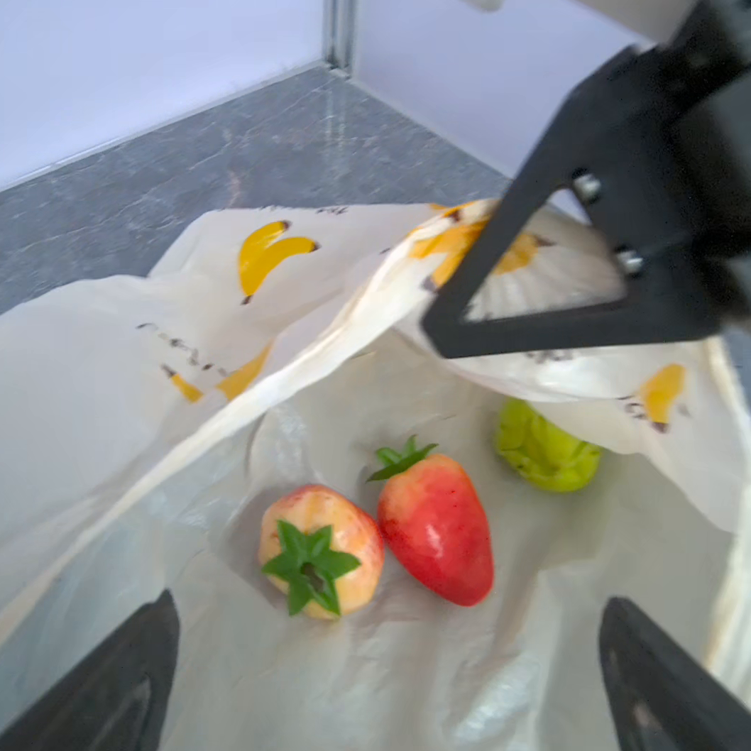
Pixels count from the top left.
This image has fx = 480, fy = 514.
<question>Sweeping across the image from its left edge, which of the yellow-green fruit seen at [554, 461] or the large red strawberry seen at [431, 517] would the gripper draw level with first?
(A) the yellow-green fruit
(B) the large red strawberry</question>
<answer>(B) the large red strawberry</answer>
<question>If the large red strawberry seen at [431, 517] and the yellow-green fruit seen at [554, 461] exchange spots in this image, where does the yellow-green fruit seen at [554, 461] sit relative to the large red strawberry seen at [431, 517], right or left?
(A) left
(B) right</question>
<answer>(A) left</answer>
